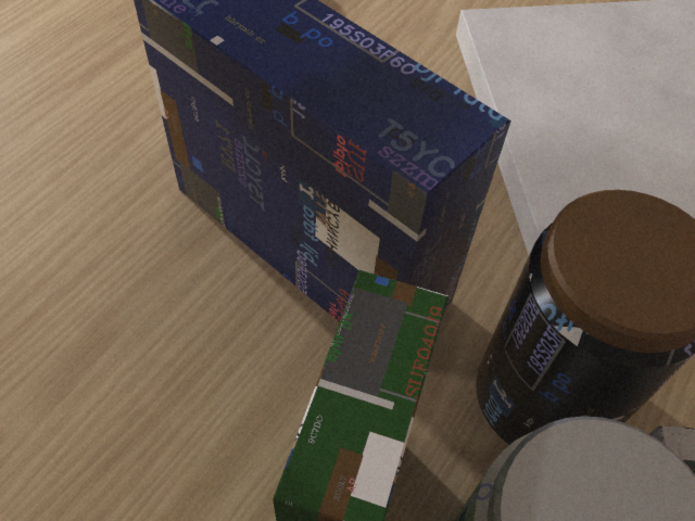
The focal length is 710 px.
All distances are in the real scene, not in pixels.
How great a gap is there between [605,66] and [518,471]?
39.8 centimetres

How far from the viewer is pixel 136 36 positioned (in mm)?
586

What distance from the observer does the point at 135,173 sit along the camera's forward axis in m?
0.51

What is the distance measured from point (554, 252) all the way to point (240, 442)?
8.17 inches

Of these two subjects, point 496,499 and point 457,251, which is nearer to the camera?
point 496,499

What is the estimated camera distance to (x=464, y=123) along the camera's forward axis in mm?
319

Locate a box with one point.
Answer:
(320, 142)

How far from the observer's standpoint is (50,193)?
1.615ft

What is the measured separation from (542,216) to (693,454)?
0.605 ft

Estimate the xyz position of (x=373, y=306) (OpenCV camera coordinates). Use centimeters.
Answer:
(0.9, 1.7, 26.5)

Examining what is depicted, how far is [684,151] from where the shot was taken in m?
0.50

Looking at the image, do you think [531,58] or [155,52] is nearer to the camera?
[155,52]

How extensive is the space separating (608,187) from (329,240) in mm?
215

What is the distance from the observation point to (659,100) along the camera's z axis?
0.53 m

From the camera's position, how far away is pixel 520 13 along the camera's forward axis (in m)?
0.58

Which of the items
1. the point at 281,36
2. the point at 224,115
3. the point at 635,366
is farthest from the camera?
the point at 224,115

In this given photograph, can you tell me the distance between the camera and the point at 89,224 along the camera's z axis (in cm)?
47.9

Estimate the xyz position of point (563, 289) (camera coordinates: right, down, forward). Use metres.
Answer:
(0.089, 0.012, 0.292)

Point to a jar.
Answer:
(593, 315)
